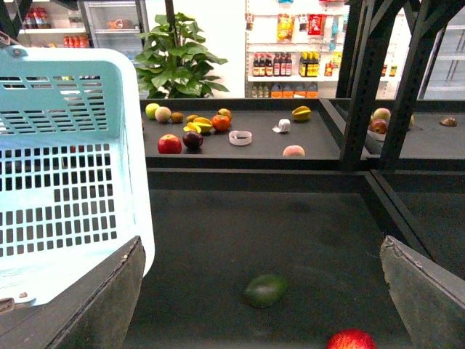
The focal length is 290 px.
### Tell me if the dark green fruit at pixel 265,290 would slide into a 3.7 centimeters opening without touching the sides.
no

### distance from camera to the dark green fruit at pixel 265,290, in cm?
I'd say 55.0 centimeters.

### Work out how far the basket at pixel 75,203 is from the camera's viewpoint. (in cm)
Maybe 44.9 centimeters.

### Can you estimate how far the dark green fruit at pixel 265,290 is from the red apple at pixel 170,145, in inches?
Straight line: 28.1 inches.

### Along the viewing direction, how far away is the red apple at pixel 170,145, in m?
Around 1.101 meters.

